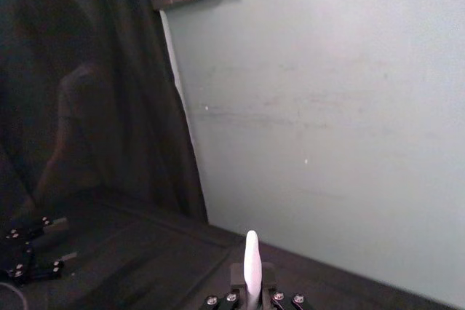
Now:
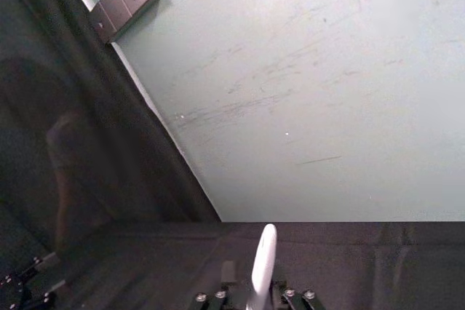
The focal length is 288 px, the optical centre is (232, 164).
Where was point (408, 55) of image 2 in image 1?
[448, 136]
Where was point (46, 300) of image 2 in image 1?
[55, 269]
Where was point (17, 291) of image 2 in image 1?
[24, 251]
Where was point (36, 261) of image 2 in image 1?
[45, 222]
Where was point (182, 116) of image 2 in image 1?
[206, 107]
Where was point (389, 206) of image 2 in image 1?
[374, 256]
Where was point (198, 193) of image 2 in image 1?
[194, 184]
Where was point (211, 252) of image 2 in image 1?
[220, 262]
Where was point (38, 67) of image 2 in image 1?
[79, 9]
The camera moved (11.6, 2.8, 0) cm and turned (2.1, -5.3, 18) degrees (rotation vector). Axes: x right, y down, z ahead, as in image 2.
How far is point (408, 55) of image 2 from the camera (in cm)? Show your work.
Same point in image 1: (448, 136)
Lens distortion: small
Corrected for the turn = (448, 136) rotated by (-2.1, 5.3, -18) degrees = (471, 71)
Parallax in x = 471 − 408 = 63 px
Pixels from centre = 471 − 232 = 239 px
Depth = (focal length × move right − pixels from centre × move ahead) ÷ parallax = (288 × 11.6 − 239 × 0) ÷ 63 = (3340.8 − 0) ÷ 63 = 3340.8 ÷ 63 = 53.0 cm
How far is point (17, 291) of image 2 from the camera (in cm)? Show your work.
Same point in image 1: (24, 251)
Lens distortion: small
Corrected for the turn = (24, 251) rotated by (-2.1, 5.3, -18) degrees = (95, 311)
Parallax in x = 95 − 17 = 78 px
Pixels from centre = 95 − 232 = -137 px
Depth = (focal length × move right − pixels from centre × move ahead) ÷ parallax = (288 × 11.6 − (-137) × 0) ÷ 78 = (3340.8 − 0) ÷ 78 = 3340.8 ÷ 78 = 42.8 cm
